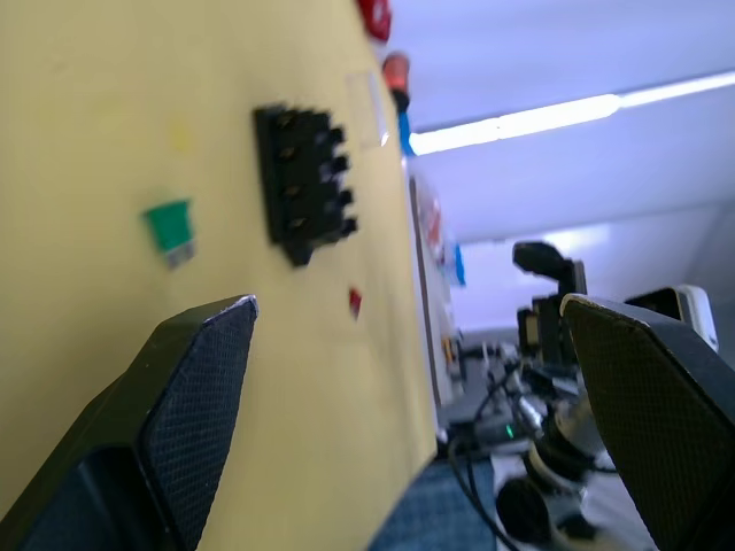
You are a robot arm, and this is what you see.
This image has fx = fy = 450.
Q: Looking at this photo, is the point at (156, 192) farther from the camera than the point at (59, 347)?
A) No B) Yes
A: B
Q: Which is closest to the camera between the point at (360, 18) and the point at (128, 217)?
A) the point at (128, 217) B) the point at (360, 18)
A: A
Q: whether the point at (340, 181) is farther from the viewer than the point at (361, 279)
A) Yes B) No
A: B
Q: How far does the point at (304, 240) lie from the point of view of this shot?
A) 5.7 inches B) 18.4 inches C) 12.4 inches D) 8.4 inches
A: D
